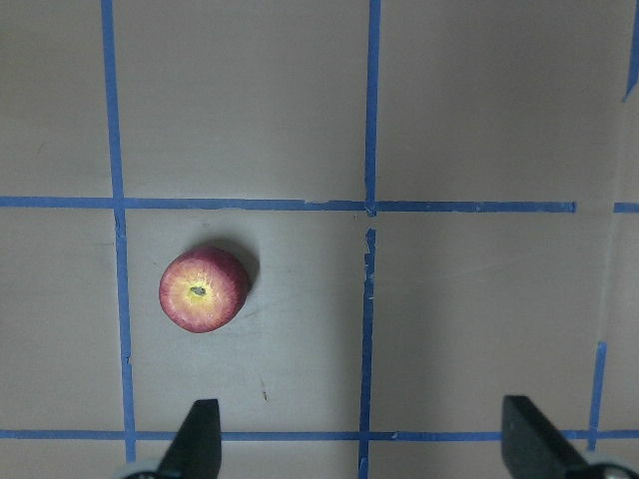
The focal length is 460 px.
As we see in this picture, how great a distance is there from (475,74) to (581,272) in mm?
220

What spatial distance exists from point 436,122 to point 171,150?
9.78 inches

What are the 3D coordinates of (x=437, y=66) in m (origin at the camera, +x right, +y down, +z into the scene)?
(0.106, -0.160, 0.423)

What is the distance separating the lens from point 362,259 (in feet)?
1.479

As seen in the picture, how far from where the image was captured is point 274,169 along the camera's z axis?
435 mm

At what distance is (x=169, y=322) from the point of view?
458mm

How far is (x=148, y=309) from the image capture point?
0.455 m

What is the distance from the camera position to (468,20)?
1.370ft

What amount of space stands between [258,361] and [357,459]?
0.489 feet

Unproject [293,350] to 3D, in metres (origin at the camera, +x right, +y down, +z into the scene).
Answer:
(-0.029, 0.110, 0.464)

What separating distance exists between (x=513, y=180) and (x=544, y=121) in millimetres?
61

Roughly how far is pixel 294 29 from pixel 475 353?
358 mm

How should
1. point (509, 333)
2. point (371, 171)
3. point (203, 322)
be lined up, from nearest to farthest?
point (203, 322)
point (371, 171)
point (509, 333)

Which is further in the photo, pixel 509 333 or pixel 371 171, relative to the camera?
pixel 509 333

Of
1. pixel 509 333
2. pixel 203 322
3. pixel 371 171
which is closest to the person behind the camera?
pixel 203 322

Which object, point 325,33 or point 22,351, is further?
point 22,351

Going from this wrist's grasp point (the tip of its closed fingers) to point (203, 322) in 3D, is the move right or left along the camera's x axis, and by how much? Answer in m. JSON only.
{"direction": "left", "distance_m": 0.113}

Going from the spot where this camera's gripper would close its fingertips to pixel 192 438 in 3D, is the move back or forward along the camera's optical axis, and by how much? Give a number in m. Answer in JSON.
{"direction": "back", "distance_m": 0.039}

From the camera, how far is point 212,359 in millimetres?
465

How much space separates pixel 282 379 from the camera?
1.539 ft

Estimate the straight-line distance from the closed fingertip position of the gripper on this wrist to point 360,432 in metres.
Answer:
0.350

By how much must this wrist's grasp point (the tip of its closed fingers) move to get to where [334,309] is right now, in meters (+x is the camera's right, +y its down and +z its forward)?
(0.000, 0.010, 0.298)

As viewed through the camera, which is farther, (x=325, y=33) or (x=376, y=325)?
(x=376, y=325)

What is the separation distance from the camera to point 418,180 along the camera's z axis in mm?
439

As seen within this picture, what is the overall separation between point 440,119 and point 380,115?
2.21 inches

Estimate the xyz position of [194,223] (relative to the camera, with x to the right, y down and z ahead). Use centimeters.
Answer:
(-12.2, -1.8, 44.3)

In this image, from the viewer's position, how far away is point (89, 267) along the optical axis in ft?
1.468
